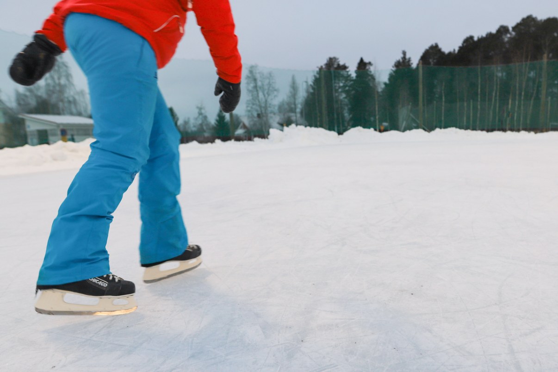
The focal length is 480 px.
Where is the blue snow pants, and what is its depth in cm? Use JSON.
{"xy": [118, 155], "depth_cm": 146.1}
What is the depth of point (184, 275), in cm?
168.9
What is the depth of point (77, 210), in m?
1.425
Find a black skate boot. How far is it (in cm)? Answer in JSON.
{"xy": [87, 297], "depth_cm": 142.1}
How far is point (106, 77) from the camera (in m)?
1.460
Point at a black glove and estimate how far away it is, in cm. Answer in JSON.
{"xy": [34, 60], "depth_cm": 159.7}
